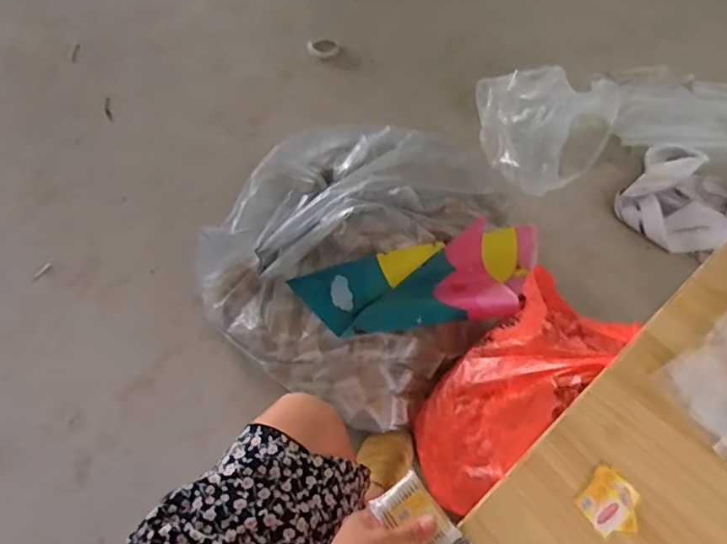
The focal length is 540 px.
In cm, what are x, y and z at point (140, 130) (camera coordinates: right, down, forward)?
(-66.3, -42.1, 160.8)

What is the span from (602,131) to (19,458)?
1.501 m

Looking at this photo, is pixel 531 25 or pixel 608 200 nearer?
pixel 608 200

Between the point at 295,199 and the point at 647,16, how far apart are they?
5.544ft

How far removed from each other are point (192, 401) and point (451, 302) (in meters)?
0.554

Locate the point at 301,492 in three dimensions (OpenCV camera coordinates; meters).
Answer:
(-0.062, 0.220, 0.538)

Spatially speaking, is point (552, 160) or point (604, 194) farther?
point (604, 194)

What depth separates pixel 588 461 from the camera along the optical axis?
22.69 inches

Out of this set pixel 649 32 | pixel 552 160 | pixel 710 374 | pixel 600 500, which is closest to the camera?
pixel 600 500

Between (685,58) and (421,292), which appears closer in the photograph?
(421,292)

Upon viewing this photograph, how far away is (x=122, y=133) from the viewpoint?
154.0 centimetres

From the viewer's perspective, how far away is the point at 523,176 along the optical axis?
52.54 inches

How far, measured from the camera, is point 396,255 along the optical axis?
1.070 meters

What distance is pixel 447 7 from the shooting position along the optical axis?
1.969 metres

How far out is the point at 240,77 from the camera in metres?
1.720

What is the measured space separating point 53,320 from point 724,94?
6.446 ft

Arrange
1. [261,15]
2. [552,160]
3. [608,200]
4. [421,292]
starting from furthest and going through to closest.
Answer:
1. [261,15]
2. [608,200]
3. [552,160]
4. [421,292]

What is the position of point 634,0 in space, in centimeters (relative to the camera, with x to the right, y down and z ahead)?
(103.1, -103.4, 205.8)

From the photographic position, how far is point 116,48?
5.446ft

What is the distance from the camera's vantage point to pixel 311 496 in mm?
546

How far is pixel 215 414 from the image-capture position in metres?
1.081

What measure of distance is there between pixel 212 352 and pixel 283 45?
3.556 ft

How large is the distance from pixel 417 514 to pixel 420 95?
4.161ft
